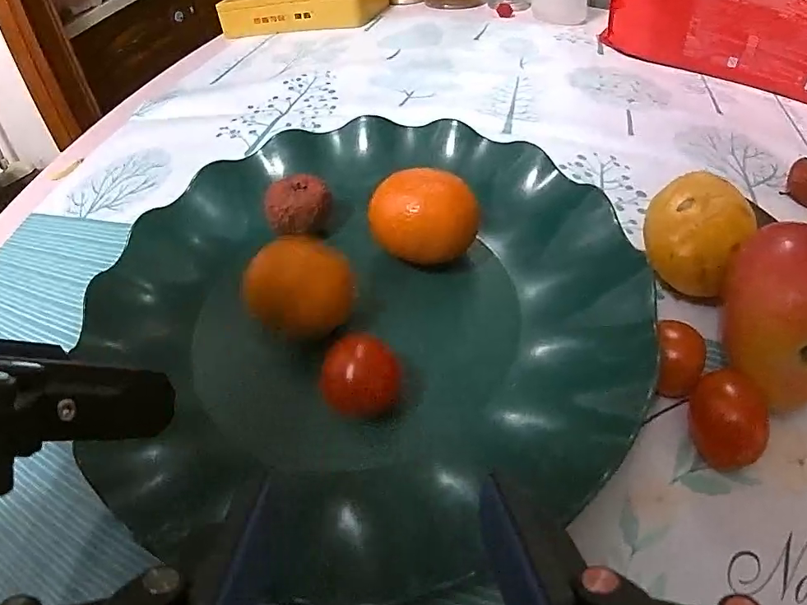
[request] The orange @ column 424, row 214 less wide than 0.1 meters? (Y/N)
[reply] Y
[request] Estimate the camera's range to the small red tomato @ column 725, row 411.
[reply] 0.138 meters
[request] Tell me the distance from the viewpoint to the orange @ column 424, row 214.
[reply] 0.189 meters
[request] Range to the red apple?
[reply] 0.124 meters
